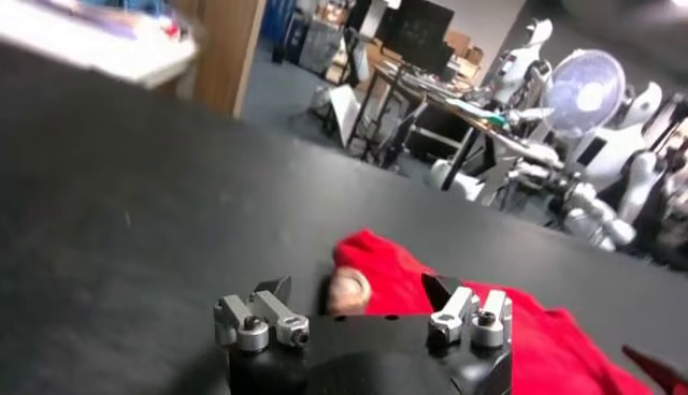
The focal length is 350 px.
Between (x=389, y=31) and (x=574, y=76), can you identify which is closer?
(x=574, y=76)

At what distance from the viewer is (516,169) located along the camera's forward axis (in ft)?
6.759

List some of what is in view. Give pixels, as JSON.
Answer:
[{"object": "shirt", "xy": [391, 268]}]

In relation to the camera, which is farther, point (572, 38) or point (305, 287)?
point (572, 38)

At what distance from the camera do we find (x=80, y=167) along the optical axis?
0.289 m

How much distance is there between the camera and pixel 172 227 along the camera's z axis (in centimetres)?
27.3

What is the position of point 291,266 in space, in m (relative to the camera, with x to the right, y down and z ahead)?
(-0.043, 0.056, 0.290)

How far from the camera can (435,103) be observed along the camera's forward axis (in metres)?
2.127

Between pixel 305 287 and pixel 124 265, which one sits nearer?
pixel 124 265

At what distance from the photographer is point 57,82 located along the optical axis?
1.321ft

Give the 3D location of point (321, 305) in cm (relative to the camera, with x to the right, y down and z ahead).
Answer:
(-1.7, 8.0, 26.6)

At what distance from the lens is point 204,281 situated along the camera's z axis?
239 millimetres

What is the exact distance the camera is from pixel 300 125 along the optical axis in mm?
3281

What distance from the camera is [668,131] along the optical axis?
6.807 ft

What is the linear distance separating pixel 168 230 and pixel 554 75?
5.560 ft

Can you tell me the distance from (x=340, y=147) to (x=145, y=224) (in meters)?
2.947

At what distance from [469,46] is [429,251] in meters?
7.055

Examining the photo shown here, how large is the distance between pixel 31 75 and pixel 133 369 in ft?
1.303
